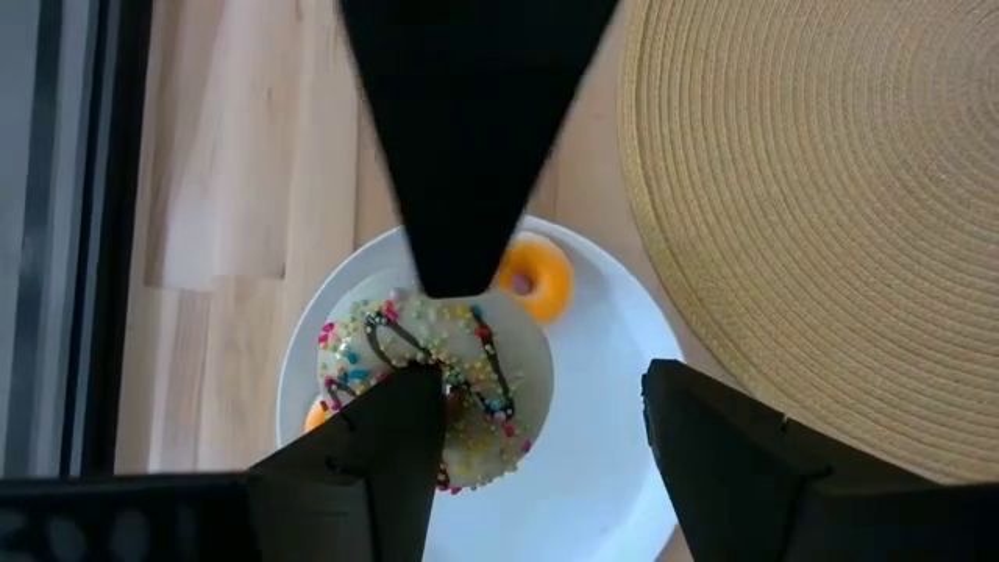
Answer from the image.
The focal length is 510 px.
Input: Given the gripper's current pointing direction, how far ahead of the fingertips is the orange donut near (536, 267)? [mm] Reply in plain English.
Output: That'd be 119mm.
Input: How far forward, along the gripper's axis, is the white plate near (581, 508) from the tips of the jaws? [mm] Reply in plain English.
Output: I'd say 93mm.
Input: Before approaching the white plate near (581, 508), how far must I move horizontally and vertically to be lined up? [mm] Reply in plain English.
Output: 27mm right and 126mm down, roughly.
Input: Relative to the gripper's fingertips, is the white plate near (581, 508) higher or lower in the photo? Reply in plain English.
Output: The white plate near (581, 508) is lower in the photo.
